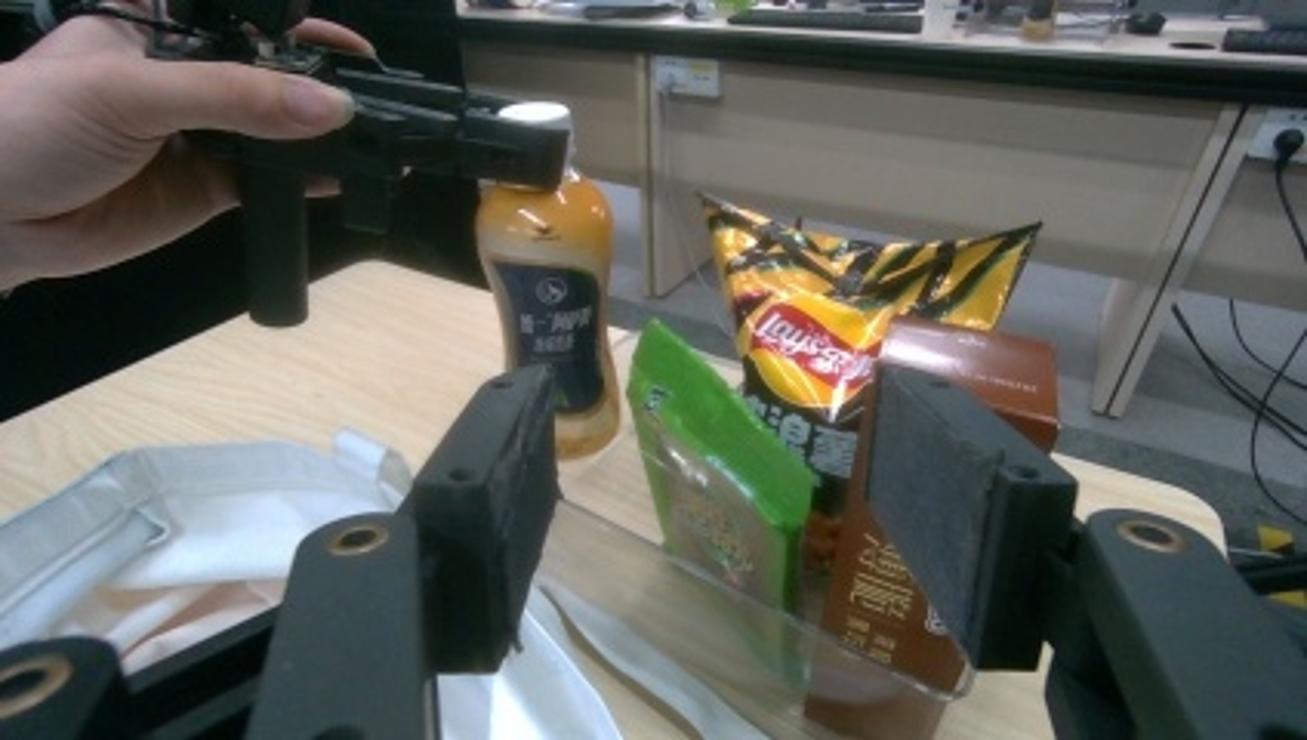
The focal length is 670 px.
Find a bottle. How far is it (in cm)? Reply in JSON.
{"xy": [540, 229], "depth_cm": 27.0}
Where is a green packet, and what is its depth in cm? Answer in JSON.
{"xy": [732, 485], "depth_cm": 25.4}
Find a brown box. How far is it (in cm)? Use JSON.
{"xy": [876, 615], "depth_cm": 24.9}
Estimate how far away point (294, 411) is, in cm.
51.9
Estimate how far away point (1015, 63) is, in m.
1.201
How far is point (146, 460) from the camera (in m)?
0.308
